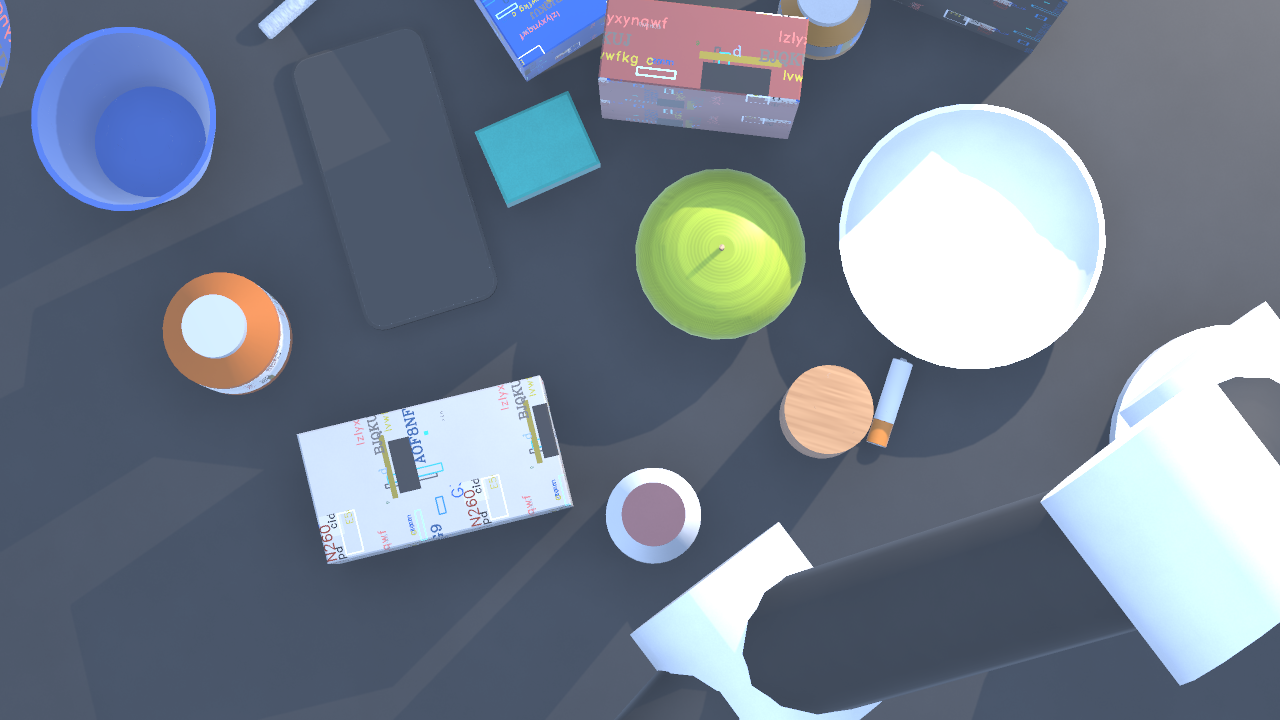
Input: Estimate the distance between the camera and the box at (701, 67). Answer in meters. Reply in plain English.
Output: From the lens, the box at (701, 67) is about 2.0 meters away.
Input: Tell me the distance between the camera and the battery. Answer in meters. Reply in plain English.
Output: The camera's distance to the battery comes out to 2.2 meters.
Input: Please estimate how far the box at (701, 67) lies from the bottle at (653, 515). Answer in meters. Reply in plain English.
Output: A straight line from the box at (701, 67) to the bottle at (653, 515) would be 0.2 meters long.
